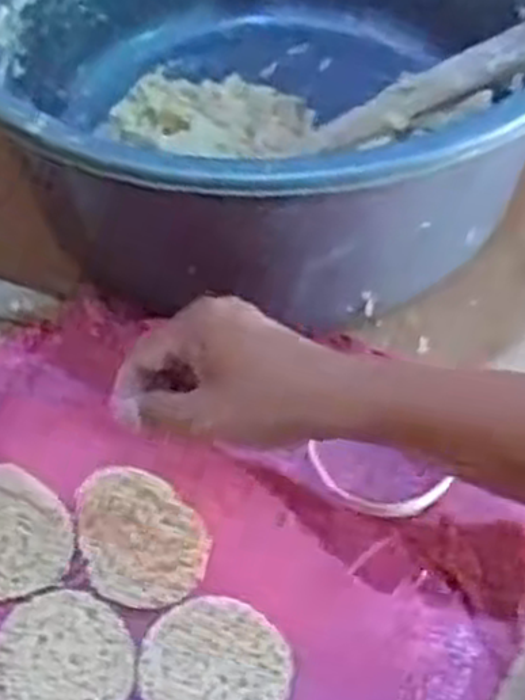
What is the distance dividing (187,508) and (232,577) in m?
0.04

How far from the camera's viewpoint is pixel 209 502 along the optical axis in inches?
21.36

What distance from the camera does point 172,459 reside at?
53.9cm

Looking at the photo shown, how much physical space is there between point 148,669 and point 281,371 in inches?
7.06

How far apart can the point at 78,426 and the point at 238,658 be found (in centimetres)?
15.0

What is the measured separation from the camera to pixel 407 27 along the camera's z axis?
0.85m

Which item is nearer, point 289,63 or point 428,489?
point 428,489

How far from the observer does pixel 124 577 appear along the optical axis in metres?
0.57

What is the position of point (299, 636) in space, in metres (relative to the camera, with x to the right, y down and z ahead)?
(0.019, 0.148, 0.531)

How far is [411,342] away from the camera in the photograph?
70.6 cm

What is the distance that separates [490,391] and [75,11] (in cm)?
48.2

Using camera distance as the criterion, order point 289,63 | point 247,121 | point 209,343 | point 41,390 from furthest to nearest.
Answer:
point 289,63, point 247,121, point 41,390, point 209,343

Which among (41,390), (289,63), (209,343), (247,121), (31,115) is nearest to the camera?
(209,343)

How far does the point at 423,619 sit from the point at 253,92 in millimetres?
408

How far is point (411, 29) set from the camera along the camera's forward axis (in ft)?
2.78

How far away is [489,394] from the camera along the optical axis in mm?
509

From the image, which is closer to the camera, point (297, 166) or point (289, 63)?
point (297, 166)

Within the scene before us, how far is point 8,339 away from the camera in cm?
68.8

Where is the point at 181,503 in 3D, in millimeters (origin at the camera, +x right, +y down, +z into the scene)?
(-43, 81, 545)

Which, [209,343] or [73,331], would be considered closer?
[209,343]

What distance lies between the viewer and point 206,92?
771mm

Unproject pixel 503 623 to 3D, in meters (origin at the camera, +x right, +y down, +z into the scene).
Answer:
(0.132, 0.150, 0.566)

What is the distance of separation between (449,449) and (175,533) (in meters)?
0.15
